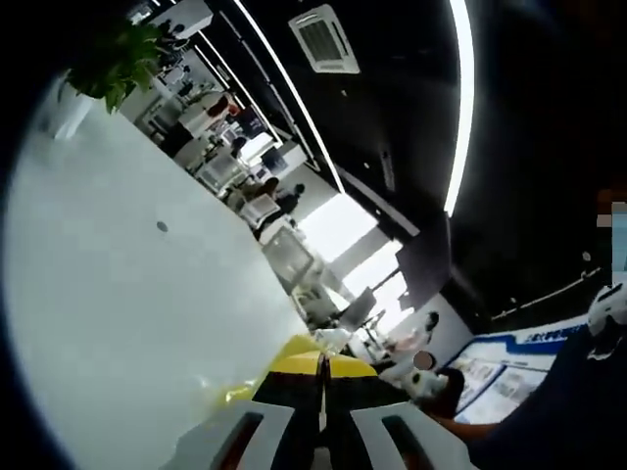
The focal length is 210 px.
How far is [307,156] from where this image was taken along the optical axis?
622.3 cm

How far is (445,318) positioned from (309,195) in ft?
16.680

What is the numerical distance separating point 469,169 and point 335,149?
346.8 cm

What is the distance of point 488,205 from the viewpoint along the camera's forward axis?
6.357 feet

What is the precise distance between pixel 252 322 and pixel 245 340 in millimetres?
95

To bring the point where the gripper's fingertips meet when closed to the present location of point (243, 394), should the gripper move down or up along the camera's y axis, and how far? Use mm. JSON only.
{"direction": "down", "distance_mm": 172}

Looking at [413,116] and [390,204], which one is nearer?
[413,116]

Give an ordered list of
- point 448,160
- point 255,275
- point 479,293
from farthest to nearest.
point 479,293 > point 448,160 > point 255,275

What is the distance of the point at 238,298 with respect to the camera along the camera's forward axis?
572 millimetres

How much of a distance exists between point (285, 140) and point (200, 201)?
6.635m

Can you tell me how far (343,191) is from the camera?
5.743 meters

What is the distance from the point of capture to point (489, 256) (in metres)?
2.470

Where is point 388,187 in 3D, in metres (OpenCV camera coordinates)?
(1.324, -1.404, 3.966)

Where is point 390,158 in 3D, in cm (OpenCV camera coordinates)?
(115.3, -169.8, 319.5)

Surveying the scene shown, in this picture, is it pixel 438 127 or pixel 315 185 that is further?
pixel 315 185

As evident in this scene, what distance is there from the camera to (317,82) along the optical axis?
9.167 ft

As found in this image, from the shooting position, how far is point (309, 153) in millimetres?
5874

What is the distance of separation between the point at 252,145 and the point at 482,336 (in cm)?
858.9

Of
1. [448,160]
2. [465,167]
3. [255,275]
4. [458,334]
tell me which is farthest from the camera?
[458,334]

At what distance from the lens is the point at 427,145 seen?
2246 millimetres

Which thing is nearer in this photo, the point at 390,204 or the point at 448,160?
the point at 448,160

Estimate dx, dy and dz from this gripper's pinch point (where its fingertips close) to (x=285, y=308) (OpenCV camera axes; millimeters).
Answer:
(-161, 175, 730)

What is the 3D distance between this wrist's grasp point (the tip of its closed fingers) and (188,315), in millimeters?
346

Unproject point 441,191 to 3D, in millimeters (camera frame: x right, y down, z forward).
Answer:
(1799, -988, 2711)

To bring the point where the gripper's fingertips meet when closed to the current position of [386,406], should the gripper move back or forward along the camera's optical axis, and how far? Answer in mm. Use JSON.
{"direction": "back", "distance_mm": 69}

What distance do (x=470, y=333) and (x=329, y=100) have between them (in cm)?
548.7

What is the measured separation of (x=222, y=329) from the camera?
406 millimetres
